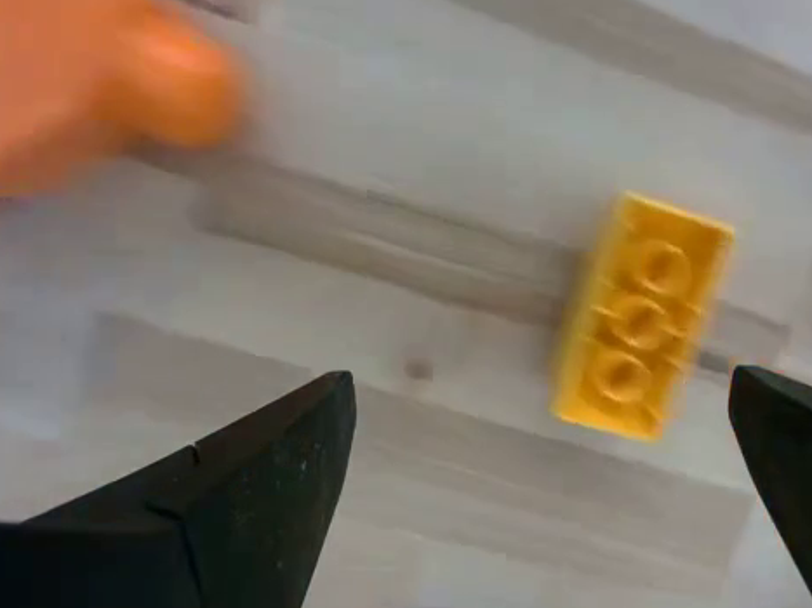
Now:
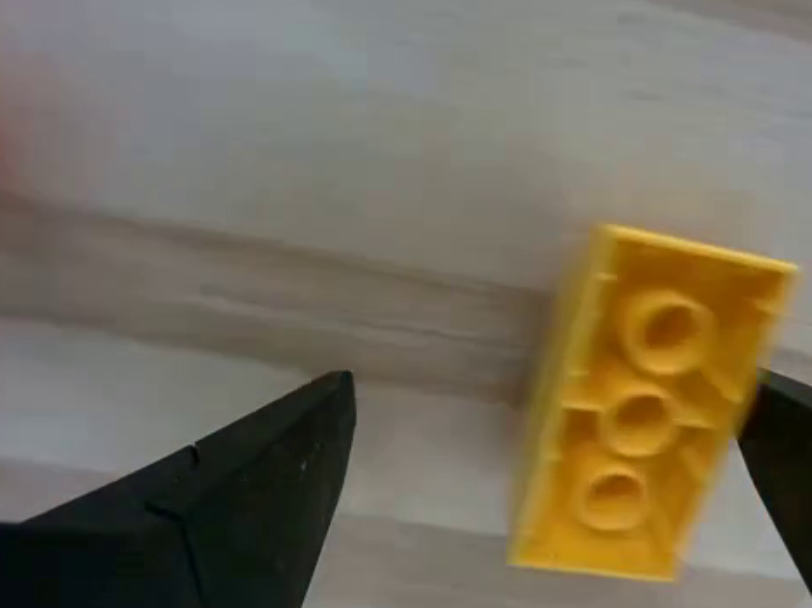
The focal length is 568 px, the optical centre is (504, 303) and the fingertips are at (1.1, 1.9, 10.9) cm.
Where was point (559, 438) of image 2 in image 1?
[590, 331]
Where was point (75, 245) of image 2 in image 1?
[283, 193]
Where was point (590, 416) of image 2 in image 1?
[610, 318]
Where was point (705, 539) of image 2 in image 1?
[678, 445]
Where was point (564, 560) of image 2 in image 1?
[585, 420]
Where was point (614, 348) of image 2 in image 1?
[628, 275]
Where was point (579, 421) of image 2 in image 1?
[603, 320]
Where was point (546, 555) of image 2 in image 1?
[574, 415]
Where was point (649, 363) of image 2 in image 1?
[650, 287]
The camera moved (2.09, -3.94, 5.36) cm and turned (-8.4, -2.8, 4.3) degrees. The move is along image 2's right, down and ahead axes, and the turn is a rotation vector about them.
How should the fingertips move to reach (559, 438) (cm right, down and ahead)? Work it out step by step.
Match in image 1: (590, 331)
Lens distortion: small
With the camera's turn undone = (590, 331) rotated by (8.4, 2.8, -4.3) degrees = (618, 240)
Disparity in y = 240 − 438 = -198 px
Pixels from centre = 240 − 303 = -63 px
Depth = (focal length × move down − pixels from centre × move ahead) ÷ disparity = (568 × (-3.94) − (-63) × 5.36) ÷ (-198) = (-2237.92 − (-337.68)) ÷ (-198) = -1900.24 ÷ (-198) = 9.6 cm
Right of the camera = (x − centre x) × depth ÷ focal length = (559 − 504) × 9.6 ÷ 568 = 0.9 cm
Down from the camera = (y − centre y) × depth ÷ focal length = (438 − 303) × 9.6 ÷ 568 = 2.3 cm
Offset = (right, down, depth) − fingertips = (0.9, 2.3, 9.6) − (1.1, 1.9, 10.9) = (-0.2, 0.4, -1.3) cm
Between the fingers? yes
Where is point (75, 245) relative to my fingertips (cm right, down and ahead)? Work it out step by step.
Match in image 1: (283, 193)
Lens distortion: small
With the camera's turn undone = (283, 193) rotated by (8.4, 2.8, -4.3) degrees = (296, 123)
Disparity in x = 296 − 75 = 221 px
Pixels from centre = 296 − 504 = -208 px
Depth = (focal length × move right − pixels from centre × move ahead) ÷ disparity = (568 × 2.09 − (-208) × 5.36) ÷ 221 = (1187.12 − (-1114.88)) ÷ 221 = 2302 ÷ 221 = 10.4 cm
Right of the camera = (x − centre x) × depth ÷ focal length = (75 − 504) × 10.4 ÷ 568 = -7.9 cm
Down from the camera = (y − centre y) × depth ÷ focal length = (245 − 303) × 10.4 ÷ 568 = -1.1 cm
Offset = (right, down, depth) − fingertips = (-7.9, -1.1, 10.4) − (1.1, 1.9, 10.9) = (-9.0, -3.0, -0.5) cm
Between the fingers? no
